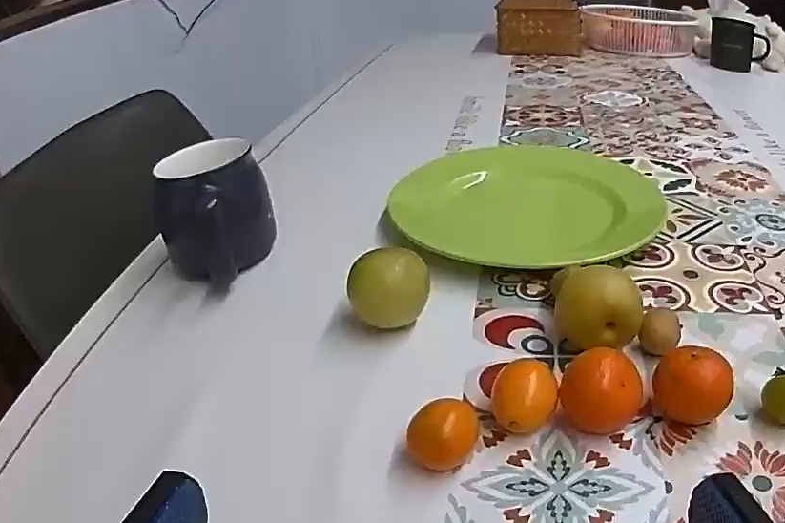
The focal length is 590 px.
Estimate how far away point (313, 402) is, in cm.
30.8
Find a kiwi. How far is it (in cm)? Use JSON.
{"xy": [660, 328], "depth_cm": 30.8}
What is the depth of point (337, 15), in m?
1.981
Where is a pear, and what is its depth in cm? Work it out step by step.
Pixel: (598, 307)
Endpoints: (553, 310), (642, 305)
Size in the image = √((642 − 553)² + (310 − 305)²) = 89 px
True size ≈ 4.9 cm
Depth = focal length × true size ÷ size in the image = 590 × 4.9 ÷ 89 = 32.5 cm
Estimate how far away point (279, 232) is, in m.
0.475
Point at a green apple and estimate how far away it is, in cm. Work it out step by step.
Pixel: (388, 288)
Endpoints: (345, 289), (430, 289)
Size in the image = 430 − 345 = 85 px
True size ≈ 4.9 cm
Depth = focal length × true size ÷ size in the image = 590 × 4.9 ÷ 85 = 34.0 cm
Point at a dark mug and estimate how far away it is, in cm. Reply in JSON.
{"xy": [214, 214], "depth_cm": 36.5}
